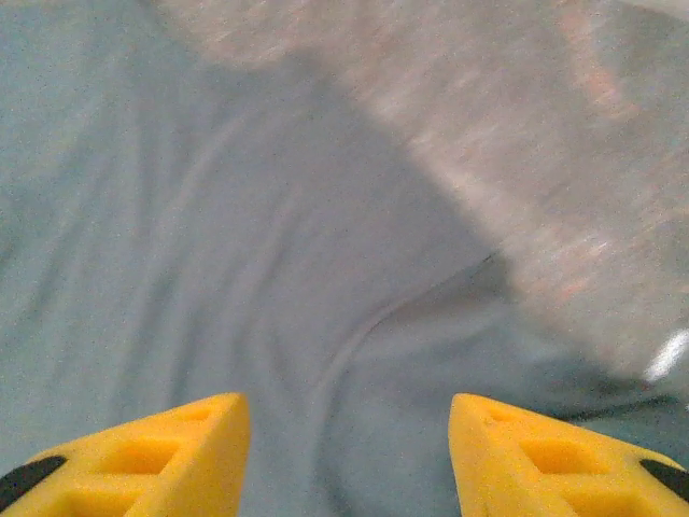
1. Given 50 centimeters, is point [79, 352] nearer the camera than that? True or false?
True
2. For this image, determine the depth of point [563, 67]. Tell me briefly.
It's 23.3 centimeters away.
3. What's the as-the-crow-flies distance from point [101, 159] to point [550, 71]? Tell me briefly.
The distance is about 32.2 centimeters.
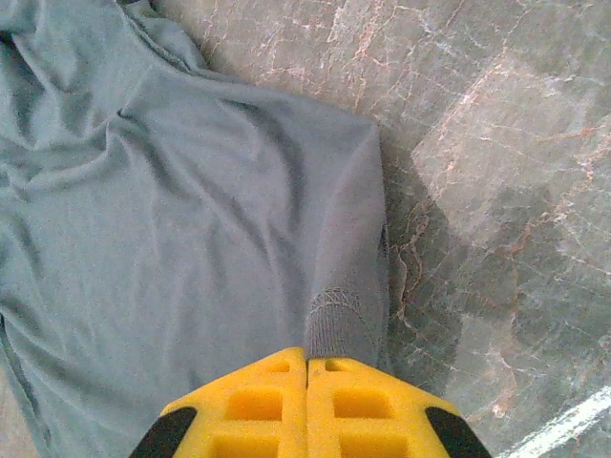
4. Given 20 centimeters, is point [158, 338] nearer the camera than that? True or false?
False
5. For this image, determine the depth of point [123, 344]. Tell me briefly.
It's 33.0 centimeters away.
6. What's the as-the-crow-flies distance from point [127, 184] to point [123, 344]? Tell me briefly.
The distance is about 14.2 centimeters.
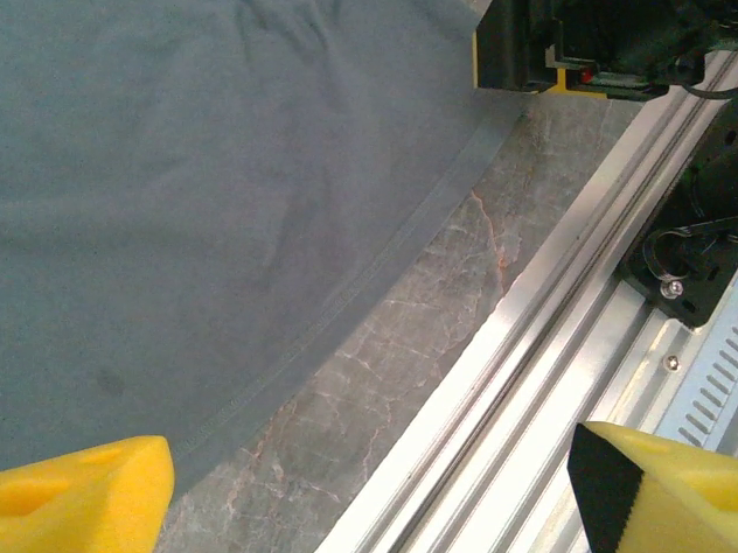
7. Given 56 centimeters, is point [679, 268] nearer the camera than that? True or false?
True
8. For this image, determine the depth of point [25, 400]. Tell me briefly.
It's 24.6 centimeters away.
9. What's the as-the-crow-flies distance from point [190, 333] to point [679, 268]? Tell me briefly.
The distance is about 32.5 centimeters.
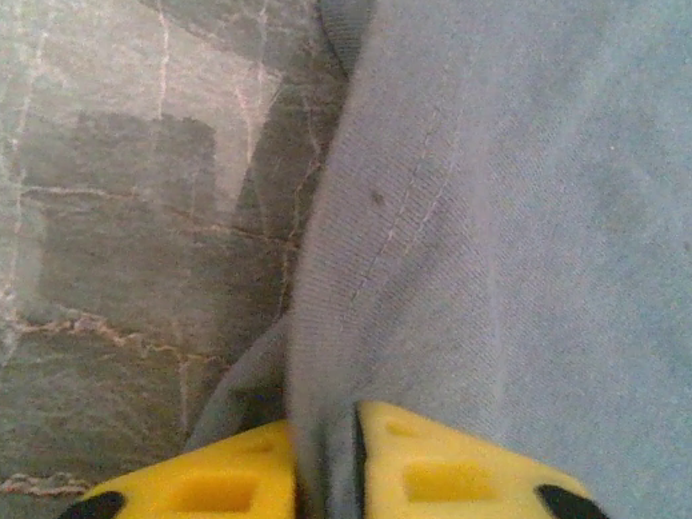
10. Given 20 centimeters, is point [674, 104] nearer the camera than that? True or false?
True
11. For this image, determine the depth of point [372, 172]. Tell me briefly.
It's 9.7 centimeters away.
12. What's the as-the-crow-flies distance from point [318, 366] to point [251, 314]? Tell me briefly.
The distance is about 1.5 centimeters.
